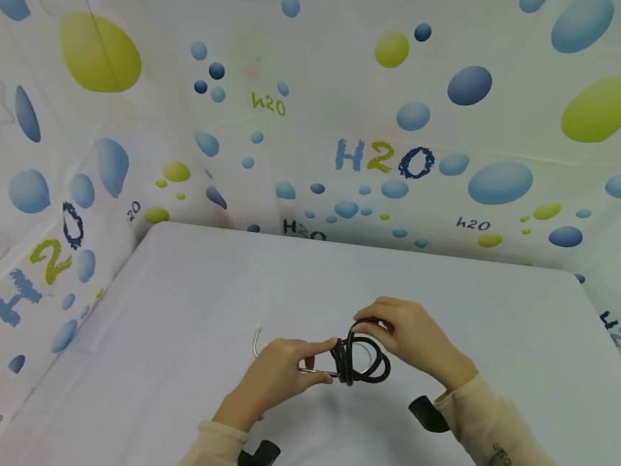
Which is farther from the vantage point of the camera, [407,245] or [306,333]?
[407,245]

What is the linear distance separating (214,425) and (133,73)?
2.009ft

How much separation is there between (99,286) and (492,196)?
0.81m

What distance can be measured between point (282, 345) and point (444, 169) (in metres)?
0.51

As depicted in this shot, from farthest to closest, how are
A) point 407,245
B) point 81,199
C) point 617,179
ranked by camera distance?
point 407,245 → point 617,179 → point 81,199

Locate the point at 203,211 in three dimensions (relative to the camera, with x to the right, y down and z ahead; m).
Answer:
(-0.254, -0.057, 0.840)

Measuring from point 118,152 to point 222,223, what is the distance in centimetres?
27.1

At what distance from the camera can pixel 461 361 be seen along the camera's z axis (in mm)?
357

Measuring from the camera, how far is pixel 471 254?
0.91m

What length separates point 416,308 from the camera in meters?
0.39

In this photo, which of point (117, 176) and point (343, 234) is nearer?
point (117, 176)

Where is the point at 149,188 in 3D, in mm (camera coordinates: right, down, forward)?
(-356, -110, 791)

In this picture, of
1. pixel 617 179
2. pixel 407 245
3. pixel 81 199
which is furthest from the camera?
pixel 407 245

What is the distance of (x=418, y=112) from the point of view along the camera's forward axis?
0.61m

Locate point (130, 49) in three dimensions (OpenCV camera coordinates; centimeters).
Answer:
(-29.2, -33.1, 58.0)

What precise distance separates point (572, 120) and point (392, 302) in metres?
0.51

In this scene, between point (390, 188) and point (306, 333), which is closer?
point (306, 333)

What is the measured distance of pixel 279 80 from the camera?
612 mm

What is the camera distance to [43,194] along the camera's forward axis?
1.494 feet

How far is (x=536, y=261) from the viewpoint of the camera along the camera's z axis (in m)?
0.87

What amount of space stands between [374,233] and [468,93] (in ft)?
1.37

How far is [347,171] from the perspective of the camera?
0.73 metres

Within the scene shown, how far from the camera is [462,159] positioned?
2.219 ft
